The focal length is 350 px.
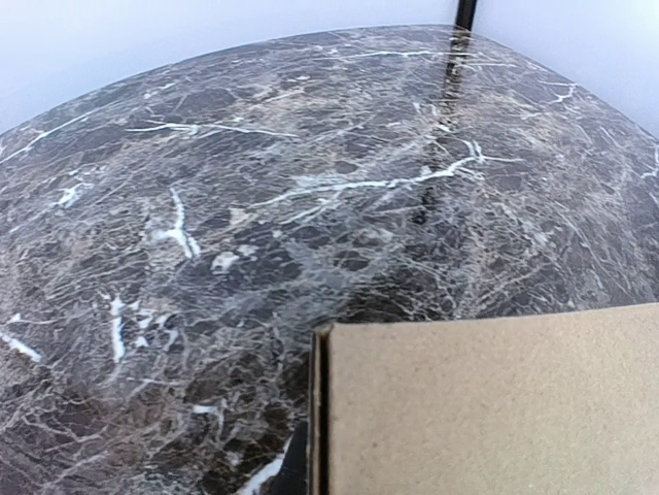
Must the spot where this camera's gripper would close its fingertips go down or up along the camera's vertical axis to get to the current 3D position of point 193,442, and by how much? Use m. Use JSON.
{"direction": "down", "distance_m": 0.028}

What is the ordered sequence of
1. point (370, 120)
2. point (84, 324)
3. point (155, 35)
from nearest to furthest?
1. point (84, 324)
2. point (370, 120)
3. point (155, 35)

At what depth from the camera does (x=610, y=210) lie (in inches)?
9.02

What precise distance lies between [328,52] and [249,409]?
0.435 m

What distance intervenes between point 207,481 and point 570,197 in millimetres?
308

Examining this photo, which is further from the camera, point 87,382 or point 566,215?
point 566,215

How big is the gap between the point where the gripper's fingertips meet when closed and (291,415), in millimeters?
51

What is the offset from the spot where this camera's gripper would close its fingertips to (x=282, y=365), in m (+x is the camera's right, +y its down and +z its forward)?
(-0.020, -0.002, 0.061)

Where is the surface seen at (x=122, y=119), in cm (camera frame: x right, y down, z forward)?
(-20.5, -13.4, 30.9)

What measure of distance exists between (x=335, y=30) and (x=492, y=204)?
431 millimetres

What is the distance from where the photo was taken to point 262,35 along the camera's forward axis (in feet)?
1.572

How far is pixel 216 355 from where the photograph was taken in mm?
156

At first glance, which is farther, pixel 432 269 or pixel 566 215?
pixel 566 215

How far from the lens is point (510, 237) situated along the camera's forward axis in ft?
0.676

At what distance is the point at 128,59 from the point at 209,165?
0.314 meters

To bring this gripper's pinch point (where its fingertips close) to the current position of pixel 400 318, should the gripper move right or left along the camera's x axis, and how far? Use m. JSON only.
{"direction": "right", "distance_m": 0.037}

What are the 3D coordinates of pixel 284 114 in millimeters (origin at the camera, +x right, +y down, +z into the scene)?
(-32, -119, 298)

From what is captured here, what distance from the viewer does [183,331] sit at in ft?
0.534

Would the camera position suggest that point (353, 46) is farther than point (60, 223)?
Yes

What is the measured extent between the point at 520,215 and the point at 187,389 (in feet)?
0.759

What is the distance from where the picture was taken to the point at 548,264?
192 mm

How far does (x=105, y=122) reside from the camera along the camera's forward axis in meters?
0.307

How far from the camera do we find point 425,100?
32.8 cm

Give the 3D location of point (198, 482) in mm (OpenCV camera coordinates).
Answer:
(-50, 95, 117)

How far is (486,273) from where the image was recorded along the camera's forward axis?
18.8 cm

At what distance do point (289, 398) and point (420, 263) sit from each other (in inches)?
4.01

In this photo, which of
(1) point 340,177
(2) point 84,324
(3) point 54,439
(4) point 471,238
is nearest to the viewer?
(3) point 54,439
